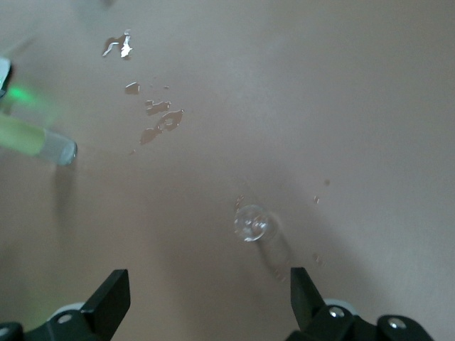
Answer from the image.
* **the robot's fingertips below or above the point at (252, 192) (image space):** below
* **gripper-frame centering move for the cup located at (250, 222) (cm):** right 4.9 and down 6.0
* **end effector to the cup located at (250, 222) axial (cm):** 29.0
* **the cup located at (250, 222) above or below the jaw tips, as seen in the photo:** above
